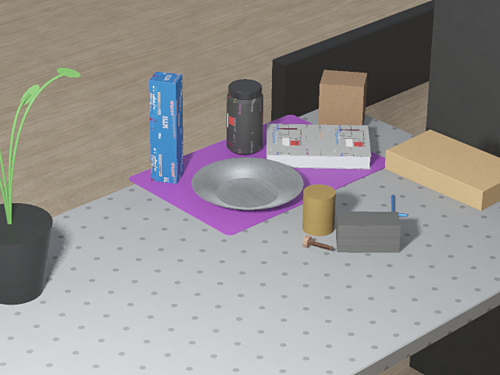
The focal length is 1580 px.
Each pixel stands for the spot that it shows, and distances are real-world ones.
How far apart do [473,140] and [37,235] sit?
3.764 ft

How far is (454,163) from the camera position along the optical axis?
2675 mm

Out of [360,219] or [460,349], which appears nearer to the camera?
[360,219]

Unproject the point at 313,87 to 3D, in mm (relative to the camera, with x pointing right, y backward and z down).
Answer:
(181, -4487, -285)

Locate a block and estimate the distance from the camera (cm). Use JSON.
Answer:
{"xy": [368, 232], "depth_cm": 246.5}

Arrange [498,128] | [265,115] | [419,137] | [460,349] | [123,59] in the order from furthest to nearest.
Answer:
[123,59]
[265,115]
[460,349]
[498,128]
[419,137]

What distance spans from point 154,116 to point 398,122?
2.072m

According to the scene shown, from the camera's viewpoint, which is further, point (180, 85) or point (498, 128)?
point (498, 128)

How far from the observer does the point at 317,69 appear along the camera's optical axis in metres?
4.471

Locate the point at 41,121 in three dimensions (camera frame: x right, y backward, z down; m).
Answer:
(-0.607, -4.589, -0.192)

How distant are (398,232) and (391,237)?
0.044 ft

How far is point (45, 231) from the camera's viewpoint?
90.66 inches

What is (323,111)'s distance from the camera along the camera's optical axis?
2.849 m

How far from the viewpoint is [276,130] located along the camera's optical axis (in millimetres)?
2807

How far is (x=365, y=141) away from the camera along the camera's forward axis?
2772 mm

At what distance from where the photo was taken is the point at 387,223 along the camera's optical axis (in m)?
2.469

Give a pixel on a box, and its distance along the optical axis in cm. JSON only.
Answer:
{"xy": [448, 168], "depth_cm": 266.0}

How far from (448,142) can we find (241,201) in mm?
398

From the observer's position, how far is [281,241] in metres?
2.513
